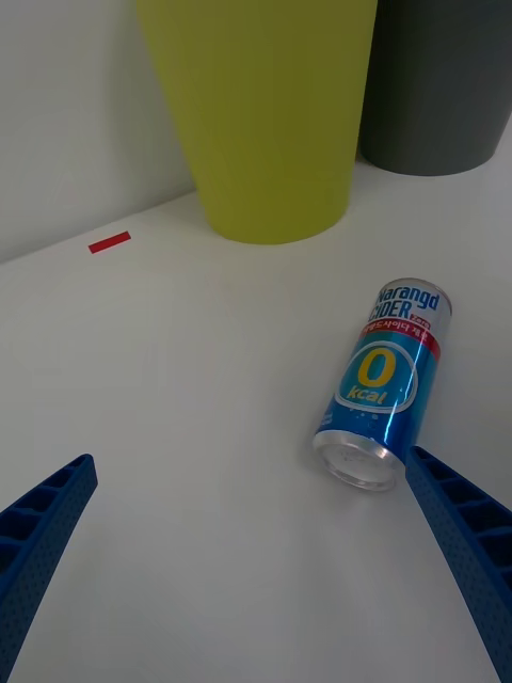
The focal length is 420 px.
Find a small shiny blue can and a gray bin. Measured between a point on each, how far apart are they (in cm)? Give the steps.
Small shiny blue can: at (382, 387), depth ~ 22.8 cm
Gray bin: at (443, 80), depth ~ 40.1 cm
Difference across the image ~ 30.0 cm
Depth difference = 40.1 - 22.8 = 17.3 cm
Straight-line distance = sqrt(difference across the image**2 + depth difference**2) = sqrt(30.0**2 + 17.3**2) = 34.6 cm
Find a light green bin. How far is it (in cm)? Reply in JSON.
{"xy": [262, 112], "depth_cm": 31.9}
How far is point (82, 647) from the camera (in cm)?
20.6
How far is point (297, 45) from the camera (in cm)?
28.5
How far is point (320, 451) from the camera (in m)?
0.235
